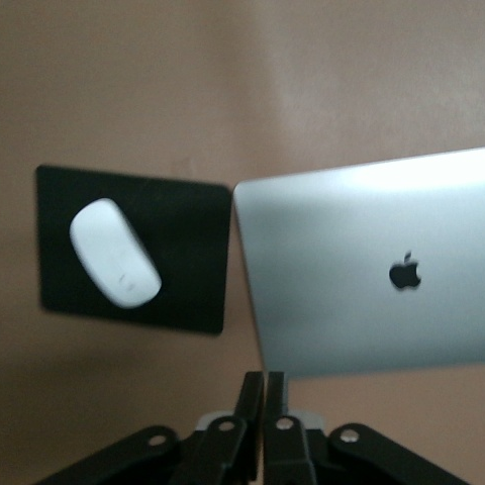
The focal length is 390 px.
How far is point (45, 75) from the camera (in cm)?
37.4
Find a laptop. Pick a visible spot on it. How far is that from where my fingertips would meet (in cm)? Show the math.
Where the fingertips would meet: at (266, 394), depth ≈ 16.4 cm
Laptop: at (419, 262), depth ≈ 37.5 cm
Forward = object depth - fingertip depth = 37.5 - 16.4 = 21.1 cm
Right of the fingertips ≈ 13.4 cm
Down from the fingertips ≈ -4.8 cm
Straight-line distance = √(forward² + right² + down²) = √(21.1² + 13.4² + (-4.8)²) = 25.5 cm
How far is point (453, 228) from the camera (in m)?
0.365
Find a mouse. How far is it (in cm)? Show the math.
Pixel: (111, 253)
Edges: (84, 207), (142, 304)
Size in pixels = √((142 - 84)² + (304 - 207)²) = 113 px
Actual size ≈ 11.2 cm
Depth = focal length × actual size / size in pixels = 390 × 11.2 / 113 = 38.7 cm
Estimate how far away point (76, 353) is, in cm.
43.7
